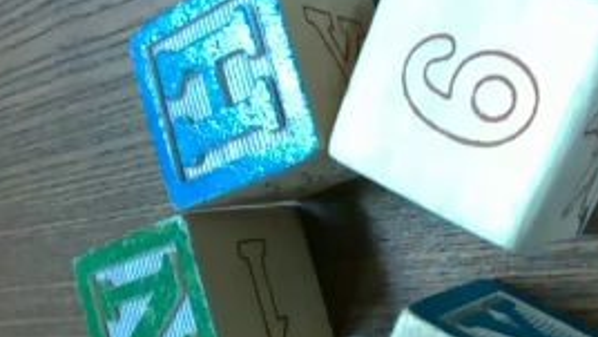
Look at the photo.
**Question:** How far is the spot at pixel (x=97, y=253) located from the spot at pixel (x=471, y=65) (cm)? Digits only.
**Answer:** 7

**Question:** What depth would a depth sensor at the camera report for the spot at pixel (x=54, y=54) (cm)? Digits only.
**Answer:** 18

**Question:** the camera and the spot at pixel (x=193, y=16) more than 4.6 centimetres apart? Yes or no?
**Answer:** Yes.

**Question:** Straight-line distance, the spot at pixel (x=351, y=219) to the spot at pixel (x=193, y=16) (cm)? Digits only.
**Answer:** 5

